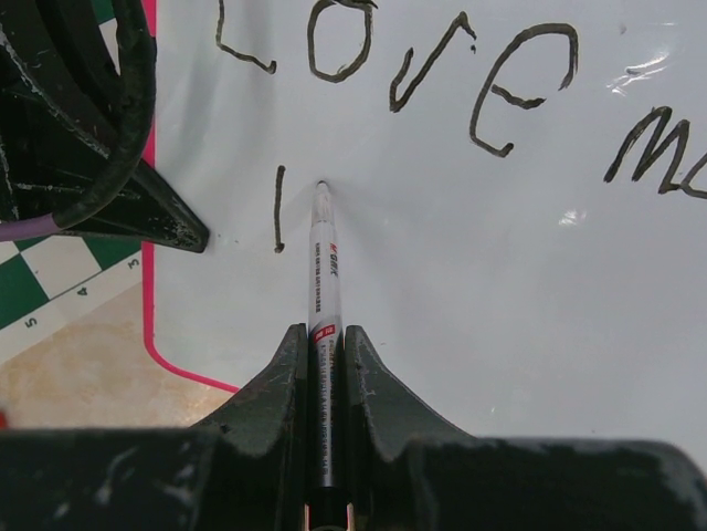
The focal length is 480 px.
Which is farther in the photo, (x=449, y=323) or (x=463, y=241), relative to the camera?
(x=449, y=323)

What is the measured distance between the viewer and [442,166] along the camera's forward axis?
0.183m

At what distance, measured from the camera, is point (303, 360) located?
0.109 m

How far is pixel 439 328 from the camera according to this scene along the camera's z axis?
237 mm

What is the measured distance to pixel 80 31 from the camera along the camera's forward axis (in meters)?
0.185

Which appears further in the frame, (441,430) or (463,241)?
(463,241)

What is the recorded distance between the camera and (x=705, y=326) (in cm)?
21.4

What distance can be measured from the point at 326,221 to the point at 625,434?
219mm

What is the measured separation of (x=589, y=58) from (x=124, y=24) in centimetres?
13.7

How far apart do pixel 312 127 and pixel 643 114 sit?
0.115 meters

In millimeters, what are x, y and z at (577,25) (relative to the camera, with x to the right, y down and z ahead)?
(69, -73, 147)

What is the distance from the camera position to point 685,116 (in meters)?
0.160

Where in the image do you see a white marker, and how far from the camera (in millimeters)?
[323,266], 155 millimeters

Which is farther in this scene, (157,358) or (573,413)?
(157,358)

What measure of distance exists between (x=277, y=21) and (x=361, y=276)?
0.368ft

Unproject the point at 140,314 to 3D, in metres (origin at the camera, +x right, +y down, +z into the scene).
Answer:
(-0.141, 0.033, 0.313)

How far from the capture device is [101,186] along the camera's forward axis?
5.99 inches

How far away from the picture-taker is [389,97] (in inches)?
6.63
